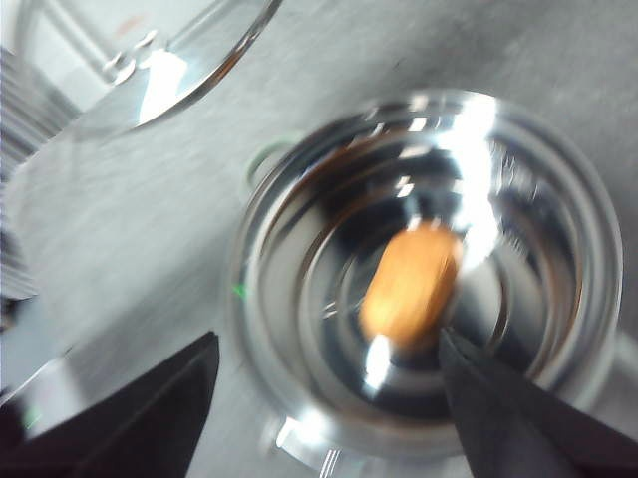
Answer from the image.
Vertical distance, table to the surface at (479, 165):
9.8 cm
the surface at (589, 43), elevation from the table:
0.0 cm
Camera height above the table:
38.9 cm
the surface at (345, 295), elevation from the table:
3.7 cm
